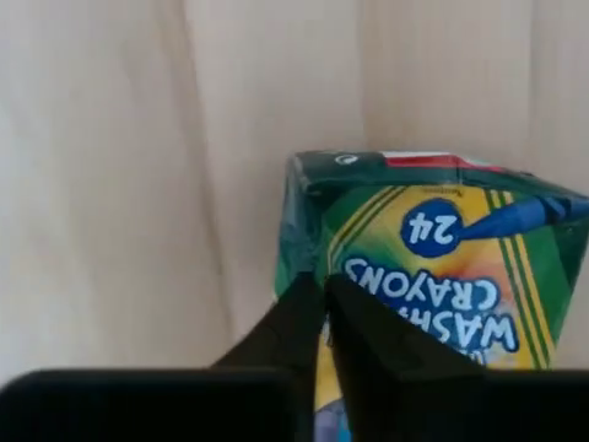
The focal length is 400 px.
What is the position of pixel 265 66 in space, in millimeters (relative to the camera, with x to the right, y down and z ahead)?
(-8, -41, 105)

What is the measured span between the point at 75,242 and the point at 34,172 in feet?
0.075

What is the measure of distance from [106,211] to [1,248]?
0.036 meters

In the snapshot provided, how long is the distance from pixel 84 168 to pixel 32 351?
2.53 inches

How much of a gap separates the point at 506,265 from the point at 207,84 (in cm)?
8.9

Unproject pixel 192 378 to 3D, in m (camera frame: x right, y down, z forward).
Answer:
(-0.009, 0.014, 0.035)

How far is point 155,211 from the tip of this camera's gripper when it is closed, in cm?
5.4

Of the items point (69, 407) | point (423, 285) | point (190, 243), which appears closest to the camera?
point (69, 407)

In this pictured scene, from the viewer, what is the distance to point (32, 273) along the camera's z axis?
0.393ft

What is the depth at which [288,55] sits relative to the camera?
105 millimetres

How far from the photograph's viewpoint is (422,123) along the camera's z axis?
10.8cm

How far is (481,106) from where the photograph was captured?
10.7 centimetres

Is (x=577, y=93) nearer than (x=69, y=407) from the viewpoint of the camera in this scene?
No

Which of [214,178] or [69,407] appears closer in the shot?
[69,407]

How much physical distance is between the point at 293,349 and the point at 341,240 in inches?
1.44

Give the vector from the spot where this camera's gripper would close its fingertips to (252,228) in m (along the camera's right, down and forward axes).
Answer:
(-0.021, -0.018, 0.006)

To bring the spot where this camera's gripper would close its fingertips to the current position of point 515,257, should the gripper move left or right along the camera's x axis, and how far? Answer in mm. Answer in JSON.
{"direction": "right", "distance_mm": 46}

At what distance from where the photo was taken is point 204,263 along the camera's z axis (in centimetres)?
11.8

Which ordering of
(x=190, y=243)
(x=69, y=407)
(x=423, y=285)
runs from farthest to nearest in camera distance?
(x=190, y=243)
(x=423, y=285)
(x=69, y=407)

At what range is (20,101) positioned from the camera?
10.8cm

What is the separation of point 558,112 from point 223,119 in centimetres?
9.0

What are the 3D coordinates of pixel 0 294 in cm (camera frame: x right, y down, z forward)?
(-9.2, 2.3, 12.2)

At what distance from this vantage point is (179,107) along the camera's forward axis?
4.26 inches

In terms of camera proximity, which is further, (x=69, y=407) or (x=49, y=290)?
(x=49, y=290)

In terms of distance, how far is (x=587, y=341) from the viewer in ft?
0.400

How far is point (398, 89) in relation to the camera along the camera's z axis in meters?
0.106

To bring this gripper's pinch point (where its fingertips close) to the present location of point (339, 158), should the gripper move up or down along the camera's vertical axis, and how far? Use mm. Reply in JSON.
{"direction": "up", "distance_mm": 36}
